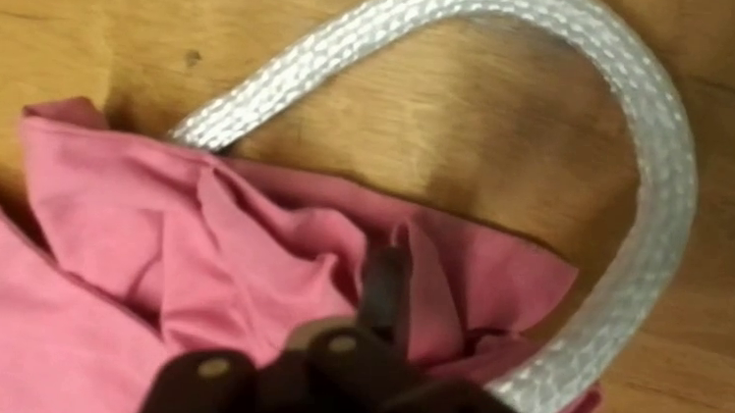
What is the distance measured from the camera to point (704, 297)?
7.82 inches

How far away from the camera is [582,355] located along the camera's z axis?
156 millimetres

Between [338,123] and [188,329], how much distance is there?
0.241ft

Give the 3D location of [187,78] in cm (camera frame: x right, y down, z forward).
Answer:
(-5.3, -3.8, 22.2)

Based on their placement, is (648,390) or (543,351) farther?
(648,390)

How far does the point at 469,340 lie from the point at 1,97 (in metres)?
0.163

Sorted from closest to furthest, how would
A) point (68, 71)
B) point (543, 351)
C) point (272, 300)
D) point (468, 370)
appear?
point (543, 351), point (468, 370), point (272, 300), point (68, 71)

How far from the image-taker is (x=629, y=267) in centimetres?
16.0

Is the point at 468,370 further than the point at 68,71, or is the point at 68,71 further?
the point at 68,71

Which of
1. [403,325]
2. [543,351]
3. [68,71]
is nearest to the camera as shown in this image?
[403,325]

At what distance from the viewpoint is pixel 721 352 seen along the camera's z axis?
20.2cm

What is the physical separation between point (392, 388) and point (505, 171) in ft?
0.369

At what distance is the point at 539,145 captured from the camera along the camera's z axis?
0.651 ft

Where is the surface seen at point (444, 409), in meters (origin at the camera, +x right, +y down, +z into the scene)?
(0.010, 0.026, 0.092)

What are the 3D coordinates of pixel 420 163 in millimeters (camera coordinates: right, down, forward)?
(16, -13, 210)

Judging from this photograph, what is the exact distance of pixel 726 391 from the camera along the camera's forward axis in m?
0.206

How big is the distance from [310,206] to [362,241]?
2.5cm

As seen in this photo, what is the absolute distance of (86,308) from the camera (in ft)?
0.732

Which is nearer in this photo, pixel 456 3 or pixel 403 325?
pixel 403 325

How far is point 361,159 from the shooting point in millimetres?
215

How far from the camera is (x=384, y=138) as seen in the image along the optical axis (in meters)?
0.211

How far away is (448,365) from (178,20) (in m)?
0.125
